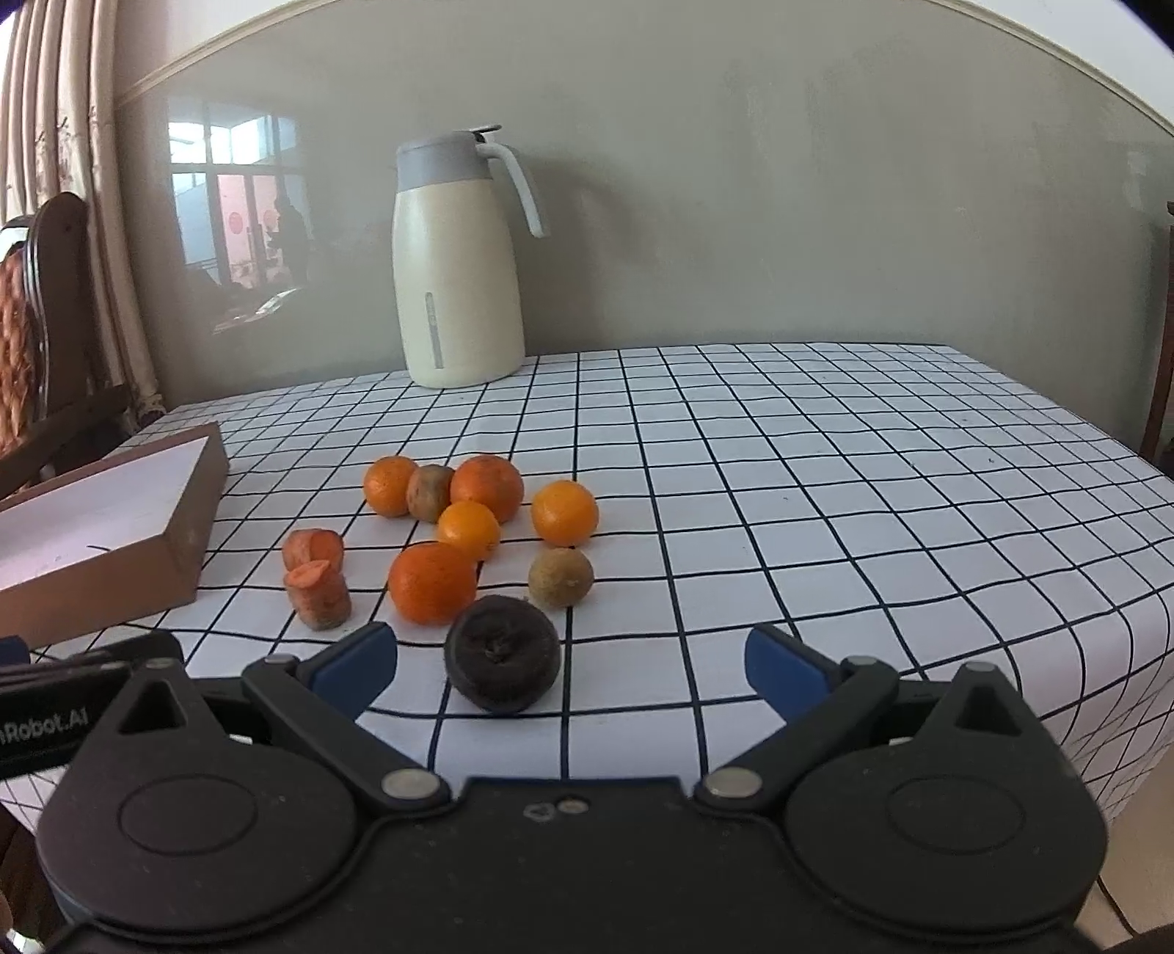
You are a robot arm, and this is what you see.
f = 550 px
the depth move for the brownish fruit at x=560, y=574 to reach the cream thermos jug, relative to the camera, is farther
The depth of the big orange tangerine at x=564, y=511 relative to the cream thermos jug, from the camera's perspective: closer.
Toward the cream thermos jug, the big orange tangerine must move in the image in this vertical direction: up.
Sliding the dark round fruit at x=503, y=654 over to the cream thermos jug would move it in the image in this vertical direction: up.
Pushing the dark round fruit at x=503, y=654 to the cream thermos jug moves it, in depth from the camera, farther
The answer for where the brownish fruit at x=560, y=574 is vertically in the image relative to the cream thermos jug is down.
